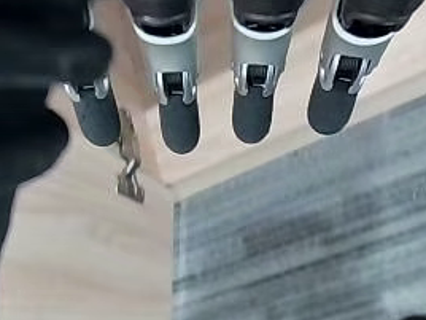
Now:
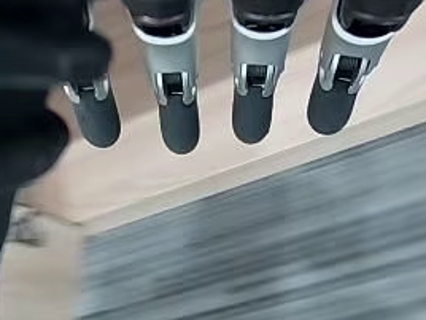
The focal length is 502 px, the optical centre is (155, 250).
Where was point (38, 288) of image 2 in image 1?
[142, 248]
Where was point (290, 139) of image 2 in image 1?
[385, 83]
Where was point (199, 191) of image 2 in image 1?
[290, 147]
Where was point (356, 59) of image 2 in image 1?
on the gripper
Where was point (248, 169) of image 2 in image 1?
hidden
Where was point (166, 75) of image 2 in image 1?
on the gripper
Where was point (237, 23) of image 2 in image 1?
on the gripper
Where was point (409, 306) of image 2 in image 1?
out of view
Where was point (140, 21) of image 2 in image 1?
on the gripper
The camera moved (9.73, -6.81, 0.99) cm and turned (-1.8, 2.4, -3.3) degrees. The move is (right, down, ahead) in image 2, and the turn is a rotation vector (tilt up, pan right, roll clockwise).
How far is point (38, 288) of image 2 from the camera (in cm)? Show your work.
In image 1: (142, 248)
Lens distortion: small
Corrected for the turn = (142, 248) rotated by (1.8, -2.4, 3.3) degrees = (122, 231)
Shift in x = 122 - 38 = 84 px
Pixels from centre = 122 - 155 = -33 px
Depth = (focal length × move right - pixels from centre × move ahead) / shift = (502 × 9.73 - (-33) × 0.99) / 84 = (4884.46 - (-32.67)) / 84 = 4917.13 / 84 = 58.5 cm
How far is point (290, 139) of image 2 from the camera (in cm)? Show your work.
In image 1: (385, 83)
Lens distortion: small
Corrected for the turn = (385, 83) rotated by (1.8, -2.4, 3.3) degrees = (372, 81)
Shift in x = 372 - 290 = 82 px
Pixels from centre = 372 - 155 = 217 px
Depth = (focal length × move right - pixels from centre × move ahead) / shift = (502 × 9.73 - 217 × 0.99) / 82 = (4884.46 - 214.83) / 82 = 4669.63 / 82 = 56.9 cm
